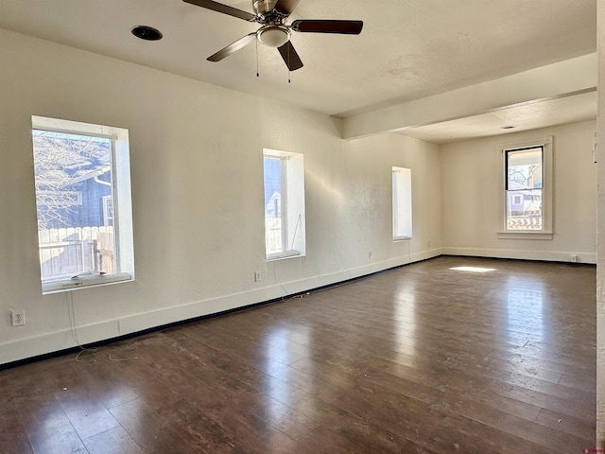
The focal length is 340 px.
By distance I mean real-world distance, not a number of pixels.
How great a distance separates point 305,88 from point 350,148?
1.85 m

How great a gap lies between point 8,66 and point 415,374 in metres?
3.92

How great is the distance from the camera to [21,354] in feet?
9.11

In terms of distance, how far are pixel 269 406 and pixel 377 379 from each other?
78cm

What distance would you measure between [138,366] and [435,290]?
12.7ft

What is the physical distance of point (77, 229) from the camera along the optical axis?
3270 millimetres

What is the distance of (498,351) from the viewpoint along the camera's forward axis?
9.12 ft

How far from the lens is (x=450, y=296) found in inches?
179

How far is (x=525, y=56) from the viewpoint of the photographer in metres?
3.38

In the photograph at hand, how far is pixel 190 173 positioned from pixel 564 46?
3887mm

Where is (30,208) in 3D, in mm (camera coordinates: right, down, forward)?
(-2248, -152, 2834)

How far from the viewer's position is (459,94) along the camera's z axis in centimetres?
425

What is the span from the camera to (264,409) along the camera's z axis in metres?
2.05

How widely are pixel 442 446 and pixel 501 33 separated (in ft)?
10.4

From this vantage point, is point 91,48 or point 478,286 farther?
point 478,286

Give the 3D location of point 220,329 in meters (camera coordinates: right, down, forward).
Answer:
(-0.84, 1.05, 3.52)

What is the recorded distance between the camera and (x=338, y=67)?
355 cm

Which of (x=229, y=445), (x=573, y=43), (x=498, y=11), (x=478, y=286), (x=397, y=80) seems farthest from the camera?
(x=478, y=286)

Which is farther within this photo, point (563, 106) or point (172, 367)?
point (563, 106)

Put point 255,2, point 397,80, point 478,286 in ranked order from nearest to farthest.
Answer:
point 255,2, point 397,80, point 478,286

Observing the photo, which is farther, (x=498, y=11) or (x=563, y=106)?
(x=563, y=106)

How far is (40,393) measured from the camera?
2311mm

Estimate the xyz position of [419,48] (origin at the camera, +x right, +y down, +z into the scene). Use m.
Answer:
(1.08, -1.65, 3.18)
